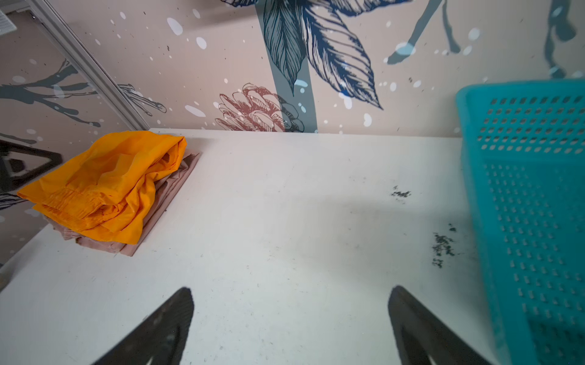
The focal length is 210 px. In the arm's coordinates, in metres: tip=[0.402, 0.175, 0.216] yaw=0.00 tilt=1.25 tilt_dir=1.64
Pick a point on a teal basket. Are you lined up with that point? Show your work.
Teal basket: at (522, 120)
Spot straight below the gripper: (325, 354)
Gap right in the image ≈ 0.321 m
Gap up in the image ≈ 0.230 m
Image right, in the arm's axes = (cos(yaw), sin(yaw)) = (cos(0.00), sin(0.00)) = (1.000, 0.000)
Image up, in the arm's axes = (-sin(yaw), cos(yaw)) = (0.000, 1.000)
Move = gap right × image right + gap up × image up = 0.321 × (1.000, 0.000) + 0.230 × (0.000, 1.000) = (0.321, 0.230) m
Goal = tip + move = (0.402, 0.175) + (0.321, 0.230) = (0.723, 0.405) m
Length of the move = √(0.321² + 0.230²) = 0.395 m
Lined up (within 0.02 m)? 0.395 ≥ 0.02, so no
